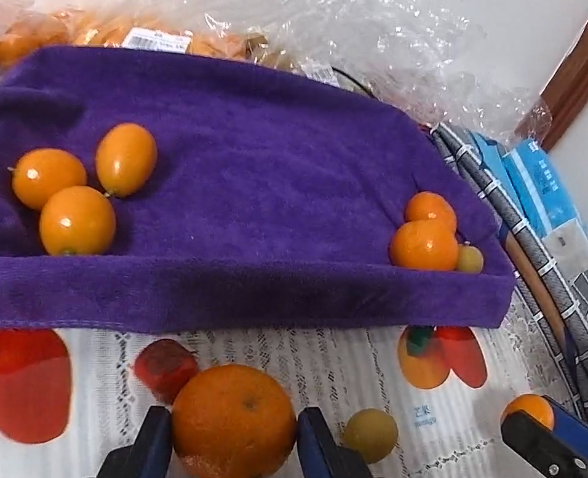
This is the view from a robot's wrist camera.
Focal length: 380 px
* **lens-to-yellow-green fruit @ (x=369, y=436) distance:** 137 millimetres.
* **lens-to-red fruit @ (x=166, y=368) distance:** 122 millimetres.
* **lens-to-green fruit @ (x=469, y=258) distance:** 251 millimetres.
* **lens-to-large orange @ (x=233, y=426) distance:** 97 millimetres.
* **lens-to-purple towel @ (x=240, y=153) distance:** 246 millimetres.
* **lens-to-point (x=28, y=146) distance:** 163 millimetres.
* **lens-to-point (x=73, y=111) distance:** 208 millimetres.
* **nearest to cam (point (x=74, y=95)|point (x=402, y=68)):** Point (x=74, y=95).
